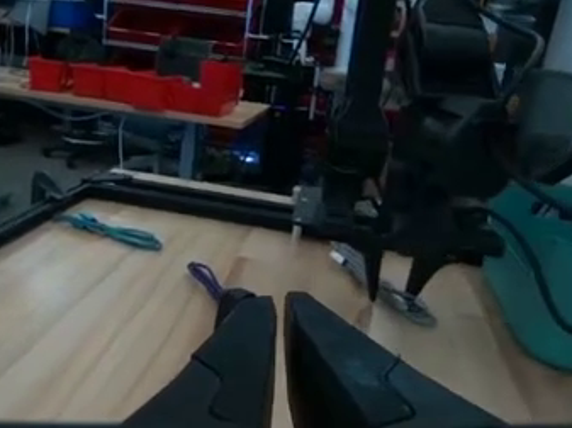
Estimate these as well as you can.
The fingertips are 0.201 m off the table.
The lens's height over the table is 0.255 m.
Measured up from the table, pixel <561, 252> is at 0.114 m.
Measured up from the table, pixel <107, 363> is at 0.000 m.
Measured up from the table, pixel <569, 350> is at 0.029 m.
